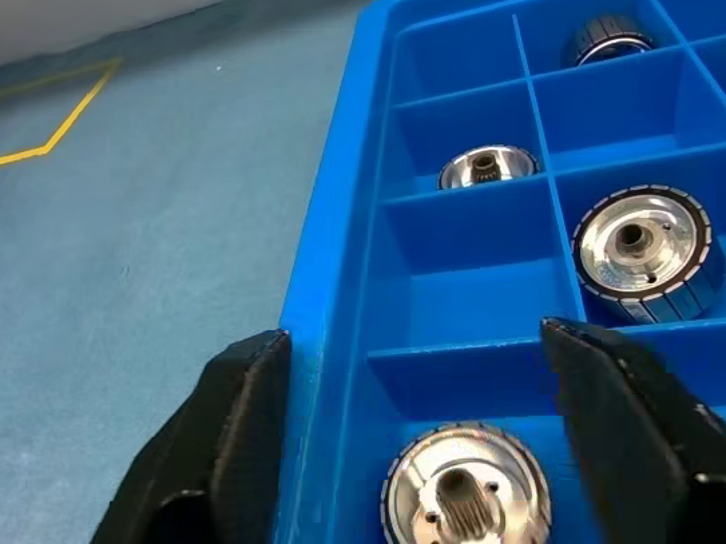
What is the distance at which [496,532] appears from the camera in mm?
106

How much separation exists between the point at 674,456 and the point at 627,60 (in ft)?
0.489

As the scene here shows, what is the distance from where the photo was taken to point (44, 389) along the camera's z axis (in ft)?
0.950

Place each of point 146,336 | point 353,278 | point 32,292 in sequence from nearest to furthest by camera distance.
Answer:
point 353,278 < point 146,336 < point 32,292

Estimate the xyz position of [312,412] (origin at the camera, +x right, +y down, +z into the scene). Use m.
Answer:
(-0.009, 0.027, 0.101)

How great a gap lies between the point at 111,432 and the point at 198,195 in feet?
0.590

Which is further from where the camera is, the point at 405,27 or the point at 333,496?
the point at 405,27

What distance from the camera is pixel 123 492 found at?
0.209 feet

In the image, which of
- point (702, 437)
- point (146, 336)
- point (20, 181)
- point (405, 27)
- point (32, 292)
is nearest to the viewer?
point (702, 437)

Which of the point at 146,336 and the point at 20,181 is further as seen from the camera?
the point at 20,181

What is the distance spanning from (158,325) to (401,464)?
0.218 m

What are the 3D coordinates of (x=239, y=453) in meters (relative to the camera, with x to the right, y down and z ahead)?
(-0.016, 0.024, 0.070)

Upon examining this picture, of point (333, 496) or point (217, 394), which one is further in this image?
point (333, 496)

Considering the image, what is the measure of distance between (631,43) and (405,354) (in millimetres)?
140

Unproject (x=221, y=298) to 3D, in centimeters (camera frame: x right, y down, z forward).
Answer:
(-7.7, 1.5, 29.5)

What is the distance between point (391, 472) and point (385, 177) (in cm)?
9.4

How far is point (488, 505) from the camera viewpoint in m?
0.107

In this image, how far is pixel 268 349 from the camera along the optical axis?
0.289ft

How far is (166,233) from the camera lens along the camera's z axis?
35.8cm

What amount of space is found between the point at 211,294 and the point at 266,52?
29.8 centimetres

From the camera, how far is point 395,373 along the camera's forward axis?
13.2 cm

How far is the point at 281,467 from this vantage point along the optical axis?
9.5 centimetres

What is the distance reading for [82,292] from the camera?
1.123 feet
